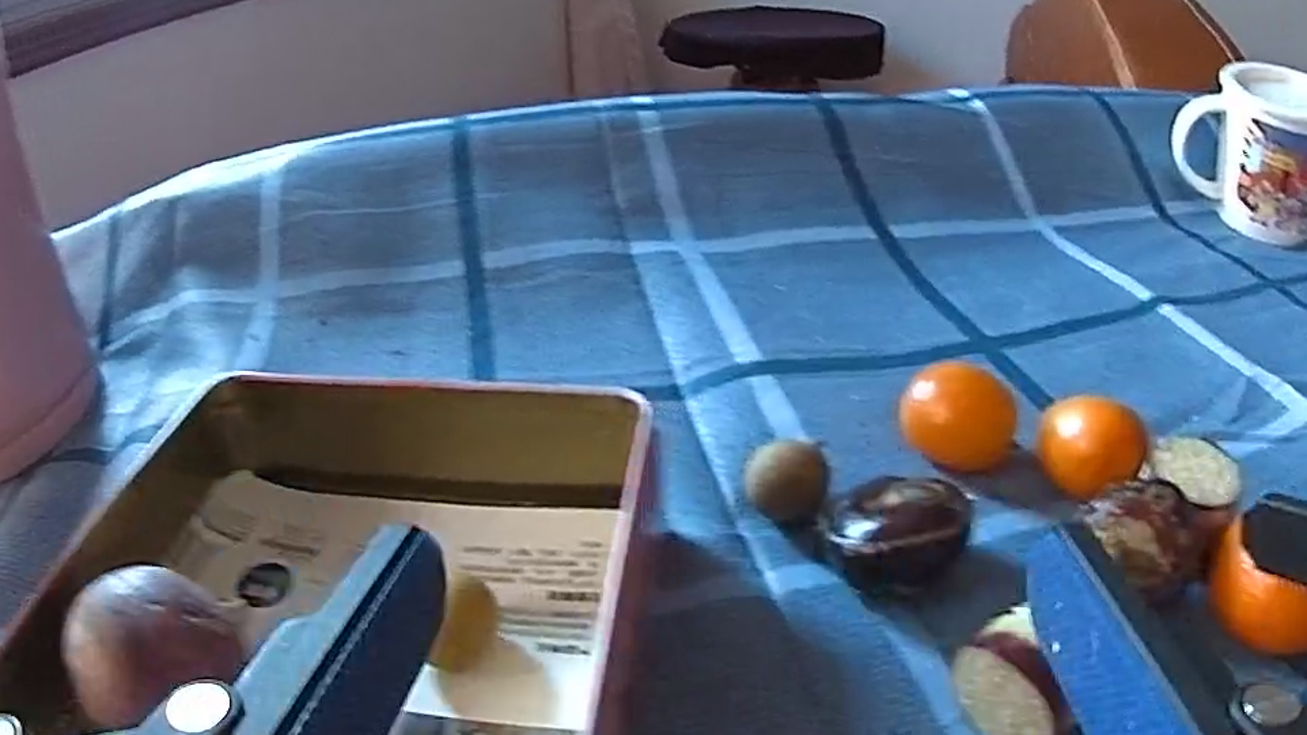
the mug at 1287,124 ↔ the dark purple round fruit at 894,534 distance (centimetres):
38.8
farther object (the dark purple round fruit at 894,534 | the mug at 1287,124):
mug
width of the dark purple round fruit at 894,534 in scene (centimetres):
4.0
